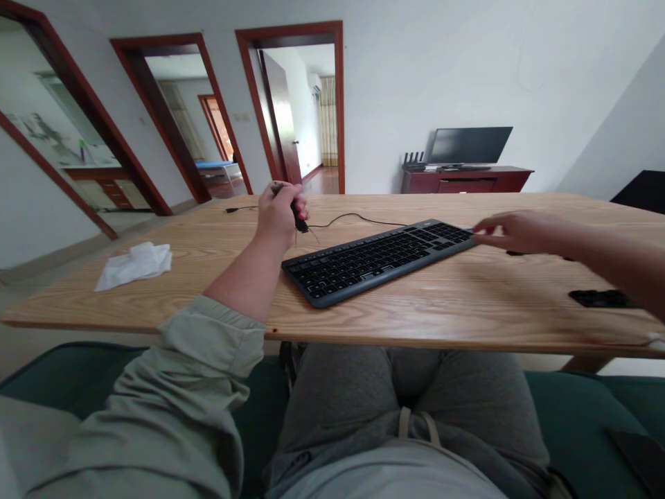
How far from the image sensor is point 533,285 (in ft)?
1.112

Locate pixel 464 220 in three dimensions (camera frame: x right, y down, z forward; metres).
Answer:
(0.365, -0.106, 0.586)

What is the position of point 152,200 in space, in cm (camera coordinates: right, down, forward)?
(-217.9, -78.4, 260.1)

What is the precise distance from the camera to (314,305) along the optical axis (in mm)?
308

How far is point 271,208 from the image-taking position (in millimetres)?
270

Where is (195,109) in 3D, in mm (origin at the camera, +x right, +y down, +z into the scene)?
(-3003, -4037, 4635)

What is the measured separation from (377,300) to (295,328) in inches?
4.94

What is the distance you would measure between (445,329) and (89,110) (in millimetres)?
3046

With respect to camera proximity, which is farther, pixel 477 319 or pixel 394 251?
pixel 394 251

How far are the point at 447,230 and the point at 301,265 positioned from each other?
0.354m

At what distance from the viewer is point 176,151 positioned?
2448 mm

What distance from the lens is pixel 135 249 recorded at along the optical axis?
0.469 m

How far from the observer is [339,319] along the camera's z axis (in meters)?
0.290

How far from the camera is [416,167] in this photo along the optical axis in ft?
7.317

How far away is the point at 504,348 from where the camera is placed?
25.1 cm

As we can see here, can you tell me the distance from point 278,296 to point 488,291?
323mm

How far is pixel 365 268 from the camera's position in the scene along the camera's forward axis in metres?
0.371

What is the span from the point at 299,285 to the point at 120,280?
0.331m

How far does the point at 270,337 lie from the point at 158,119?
127.65 inches
